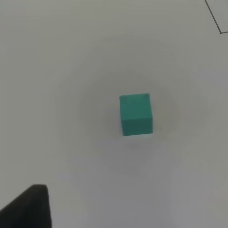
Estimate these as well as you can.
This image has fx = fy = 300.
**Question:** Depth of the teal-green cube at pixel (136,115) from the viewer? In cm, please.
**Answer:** 38.1 cm

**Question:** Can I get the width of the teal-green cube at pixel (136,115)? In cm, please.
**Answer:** 4.0 cm

